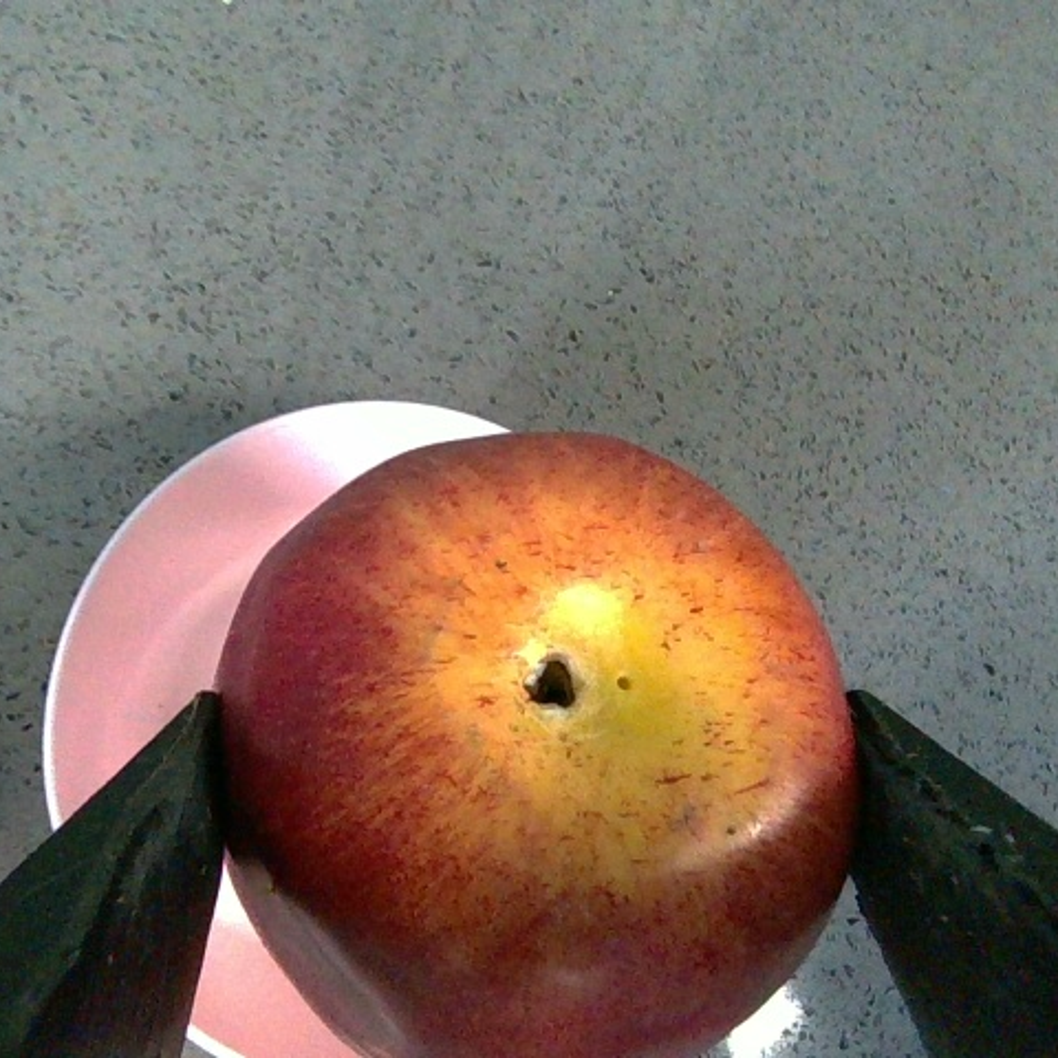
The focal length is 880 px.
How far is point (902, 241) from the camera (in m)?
0.288
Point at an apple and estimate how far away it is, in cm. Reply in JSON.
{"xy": [543, 787], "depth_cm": 8.0}
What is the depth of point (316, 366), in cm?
21.5
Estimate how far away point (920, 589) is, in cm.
24.5
